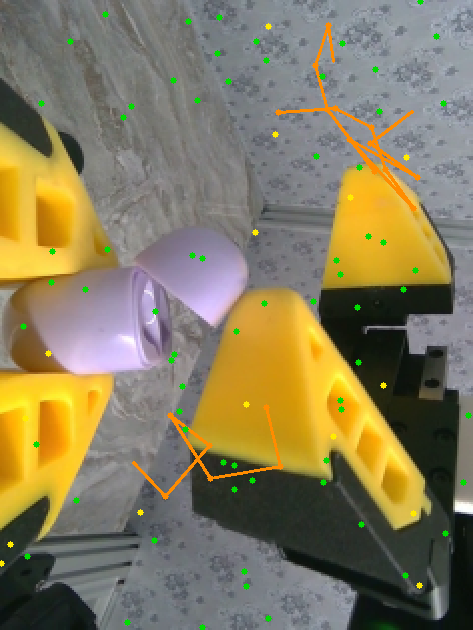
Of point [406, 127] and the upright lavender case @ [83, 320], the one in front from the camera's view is the upright lavender case @ [83, 320].
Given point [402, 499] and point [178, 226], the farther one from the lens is point [178, 226].
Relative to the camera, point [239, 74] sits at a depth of 624mm.
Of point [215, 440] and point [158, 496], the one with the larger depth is point [158, 496].
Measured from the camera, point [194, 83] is 575mm away.
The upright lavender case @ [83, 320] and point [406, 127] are 685mm apart.
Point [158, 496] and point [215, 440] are 728mm apart.
